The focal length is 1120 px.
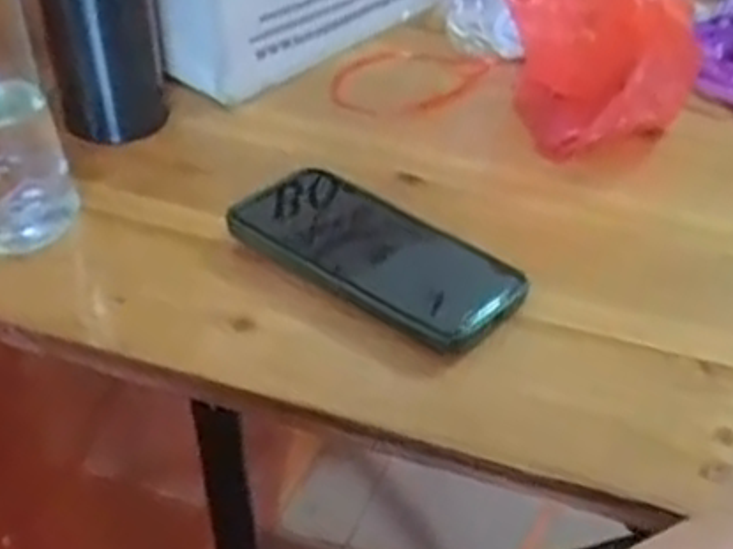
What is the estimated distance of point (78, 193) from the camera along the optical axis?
27.02 inches

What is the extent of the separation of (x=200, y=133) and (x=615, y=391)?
34.6 cm

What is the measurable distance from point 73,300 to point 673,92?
1.258 ft

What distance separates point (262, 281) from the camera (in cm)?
63.8

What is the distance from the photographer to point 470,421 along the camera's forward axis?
0.534m

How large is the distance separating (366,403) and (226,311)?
0.342 ft

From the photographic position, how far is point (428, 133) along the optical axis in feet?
2.490

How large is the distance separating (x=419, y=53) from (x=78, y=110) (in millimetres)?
247

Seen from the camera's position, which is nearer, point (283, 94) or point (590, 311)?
point (590, 311)

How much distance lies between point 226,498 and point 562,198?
0.470 m

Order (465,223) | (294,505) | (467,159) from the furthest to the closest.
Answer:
(294,505)
(467,159)
(465,223)

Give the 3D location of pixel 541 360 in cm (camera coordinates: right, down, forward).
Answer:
(8.9, 4.4, 56.4)

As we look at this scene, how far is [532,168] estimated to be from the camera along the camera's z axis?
71.6cm

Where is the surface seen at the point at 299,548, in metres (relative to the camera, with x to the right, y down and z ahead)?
(-0.082, 0.340, 1.385)

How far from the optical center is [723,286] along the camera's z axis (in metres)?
0.626

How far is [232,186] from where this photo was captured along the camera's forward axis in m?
0.703

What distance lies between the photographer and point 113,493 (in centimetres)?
118.5

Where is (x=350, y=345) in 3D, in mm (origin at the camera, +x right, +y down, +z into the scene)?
(-8, 37, 584)

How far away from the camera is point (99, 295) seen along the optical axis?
2.025 ft

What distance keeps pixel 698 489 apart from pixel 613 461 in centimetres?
4.1

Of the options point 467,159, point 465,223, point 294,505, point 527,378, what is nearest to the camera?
point 527,378

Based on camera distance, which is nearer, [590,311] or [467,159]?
[590,311]

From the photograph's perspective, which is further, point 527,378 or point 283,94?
point 283,94
